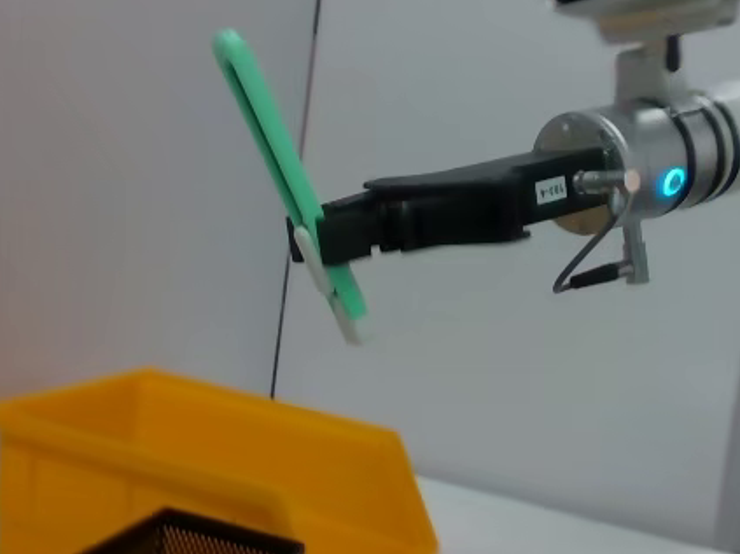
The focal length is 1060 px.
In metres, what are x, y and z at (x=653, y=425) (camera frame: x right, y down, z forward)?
(0.237, 0.125, 0.899)

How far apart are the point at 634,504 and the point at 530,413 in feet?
0.371

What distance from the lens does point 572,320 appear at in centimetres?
91.3

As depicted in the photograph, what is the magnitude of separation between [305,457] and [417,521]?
7.7 cm

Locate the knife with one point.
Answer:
[286, 187]

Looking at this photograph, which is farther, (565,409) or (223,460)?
(565,409)

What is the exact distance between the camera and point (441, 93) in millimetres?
933

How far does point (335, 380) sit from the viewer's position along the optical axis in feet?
3.222

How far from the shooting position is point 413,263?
0.952m

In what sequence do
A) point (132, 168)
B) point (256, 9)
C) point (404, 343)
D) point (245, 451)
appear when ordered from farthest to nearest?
point (404, 343) → point (256, 9) → point (132, 168) → point (245, 451)

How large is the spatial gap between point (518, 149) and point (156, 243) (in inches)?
12.94

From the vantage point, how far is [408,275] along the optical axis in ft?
3.129

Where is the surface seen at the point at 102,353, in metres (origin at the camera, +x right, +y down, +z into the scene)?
(-0.184, 0.053, 0.732)

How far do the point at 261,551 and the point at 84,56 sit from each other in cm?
35.1

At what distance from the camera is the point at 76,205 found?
67.8 centimetres

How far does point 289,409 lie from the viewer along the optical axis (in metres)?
0.635

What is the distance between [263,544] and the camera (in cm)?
46.3

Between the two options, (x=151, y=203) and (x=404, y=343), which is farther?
(x=404, y=343)

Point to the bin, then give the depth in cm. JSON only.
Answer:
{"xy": [252, 491], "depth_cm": 50.2}
